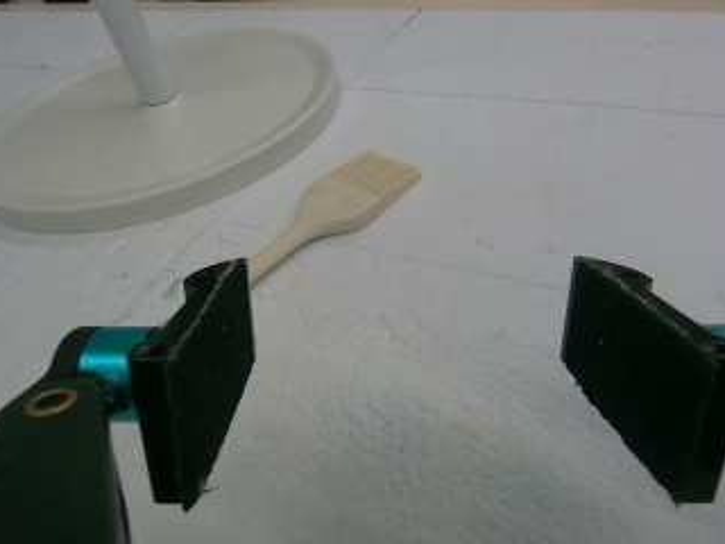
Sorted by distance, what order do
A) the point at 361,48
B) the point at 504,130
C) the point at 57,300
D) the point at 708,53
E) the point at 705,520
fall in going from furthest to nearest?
the point at 361,48 > the point at 708,53 > the point at 504,130 > the point at 57,300 > the point at 705,520

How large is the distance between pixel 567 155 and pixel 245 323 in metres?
0.163

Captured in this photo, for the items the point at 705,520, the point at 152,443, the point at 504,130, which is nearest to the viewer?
the point at 152,443

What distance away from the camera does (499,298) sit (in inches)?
6.05

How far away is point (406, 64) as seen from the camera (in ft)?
0.974

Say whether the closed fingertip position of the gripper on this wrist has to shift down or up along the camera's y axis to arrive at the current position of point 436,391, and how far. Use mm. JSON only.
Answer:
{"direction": "down", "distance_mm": 26}

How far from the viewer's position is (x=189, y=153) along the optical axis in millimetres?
228

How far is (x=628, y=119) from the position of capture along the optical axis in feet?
0.703

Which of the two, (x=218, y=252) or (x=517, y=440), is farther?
(x=218, y=252)

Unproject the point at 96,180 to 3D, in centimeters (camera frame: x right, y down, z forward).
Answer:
(-12.1, -4.2, 22.2)

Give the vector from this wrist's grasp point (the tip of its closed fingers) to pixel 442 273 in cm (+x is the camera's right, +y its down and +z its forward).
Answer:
(1.9, -0.6, 5.2)

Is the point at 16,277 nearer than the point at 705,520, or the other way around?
the point at 705,520

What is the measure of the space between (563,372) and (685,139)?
129 mm

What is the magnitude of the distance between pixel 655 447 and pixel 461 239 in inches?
4.34

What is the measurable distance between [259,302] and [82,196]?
107mm

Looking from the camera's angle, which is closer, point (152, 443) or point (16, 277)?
point (152, 443)

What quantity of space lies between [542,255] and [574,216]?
2.4 cm

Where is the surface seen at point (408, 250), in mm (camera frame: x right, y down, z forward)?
(17, -8, 177)

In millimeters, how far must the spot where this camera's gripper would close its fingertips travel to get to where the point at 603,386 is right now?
45

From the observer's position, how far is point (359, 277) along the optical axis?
0.171m

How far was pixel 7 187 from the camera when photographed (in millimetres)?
229

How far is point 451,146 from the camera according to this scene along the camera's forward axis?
8.79 inches

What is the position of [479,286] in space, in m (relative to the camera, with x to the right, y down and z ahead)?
(0.037, 0.005, 0.158)

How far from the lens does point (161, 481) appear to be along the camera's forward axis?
0.066 metres

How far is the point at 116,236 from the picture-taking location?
0.682 feet

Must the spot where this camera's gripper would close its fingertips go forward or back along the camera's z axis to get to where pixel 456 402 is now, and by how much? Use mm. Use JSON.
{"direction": "forward", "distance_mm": 18}

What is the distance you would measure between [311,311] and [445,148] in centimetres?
10.6
